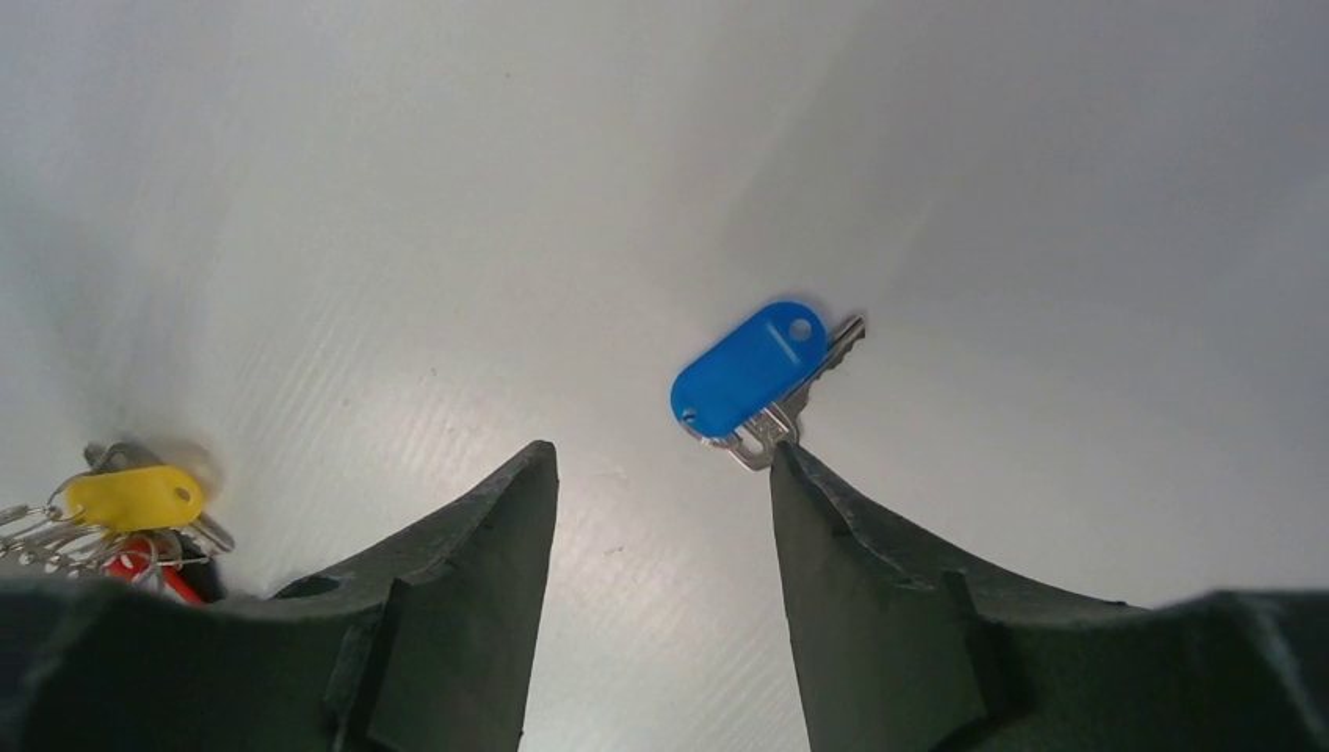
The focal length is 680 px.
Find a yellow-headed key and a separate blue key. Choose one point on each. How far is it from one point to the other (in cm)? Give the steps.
Yellow-headed key: at (144, 497), depth ≈ 22.2 cm
Separate blue key: at (764, 359), depth ≈ 18.6 cm
Gap in the image plane ≈ 20.6 cm
Depth gap = 22.2 − 18.6 = 3.6 cm
Total distance = √(gap in the image plane² + depth gap²) = √(20.6² + 3.6²) = 20.9 cm
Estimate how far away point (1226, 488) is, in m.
0.179
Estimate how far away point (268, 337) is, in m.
0.214
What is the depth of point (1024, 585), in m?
0.074
